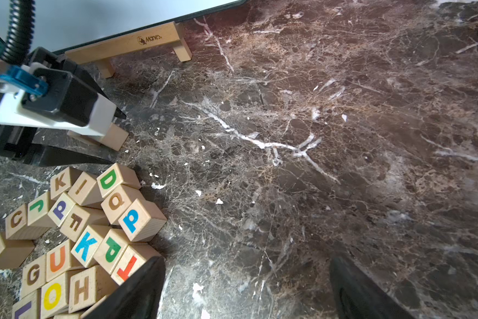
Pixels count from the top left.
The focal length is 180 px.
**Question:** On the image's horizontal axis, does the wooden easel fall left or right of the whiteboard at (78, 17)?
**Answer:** right

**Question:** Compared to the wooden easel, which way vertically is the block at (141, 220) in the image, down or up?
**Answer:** down

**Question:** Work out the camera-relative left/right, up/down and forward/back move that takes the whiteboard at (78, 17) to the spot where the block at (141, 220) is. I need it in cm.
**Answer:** right 13.6, then down 24.8, then back 7.9

